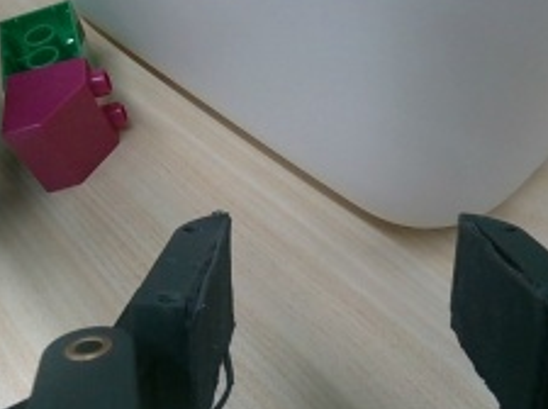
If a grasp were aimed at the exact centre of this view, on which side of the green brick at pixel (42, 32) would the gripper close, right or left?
right
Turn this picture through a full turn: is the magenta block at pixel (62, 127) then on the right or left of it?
left
